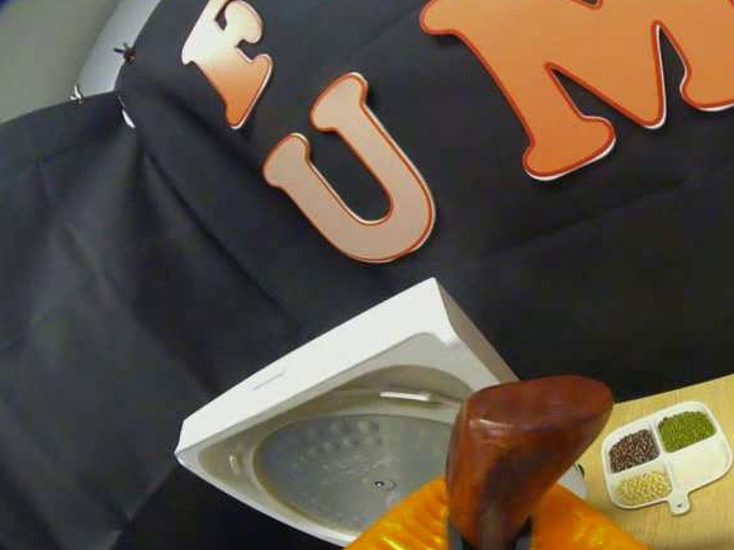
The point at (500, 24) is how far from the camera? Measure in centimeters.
Approximately 35.7 cm.
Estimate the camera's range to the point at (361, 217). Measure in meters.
About 0.618 m from the camera.
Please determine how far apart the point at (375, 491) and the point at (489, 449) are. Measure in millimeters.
That's roughly 183 mm.
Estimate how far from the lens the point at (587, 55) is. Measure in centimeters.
Maybe 32.2 cm.
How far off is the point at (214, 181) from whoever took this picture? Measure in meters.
Estimated at 0.725 m.
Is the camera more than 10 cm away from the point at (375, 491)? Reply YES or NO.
YES
